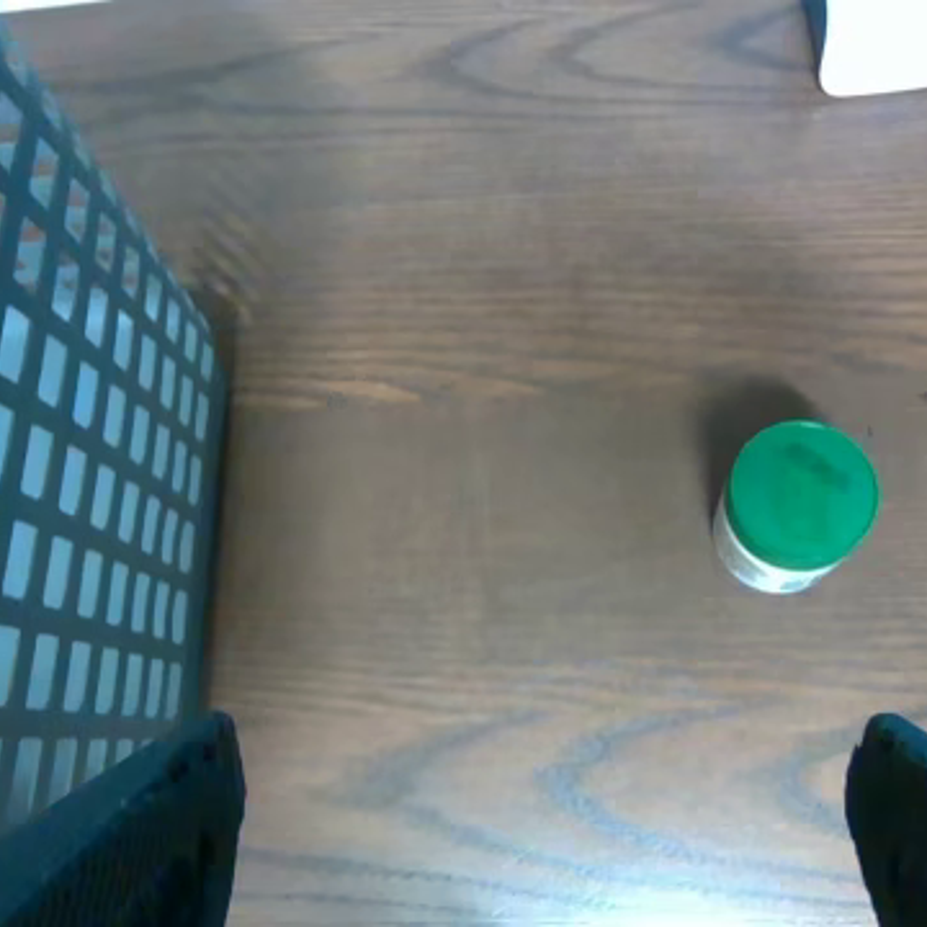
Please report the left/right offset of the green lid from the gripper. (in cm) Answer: Right 11.8 cm
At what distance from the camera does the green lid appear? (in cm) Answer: 37.2 cm
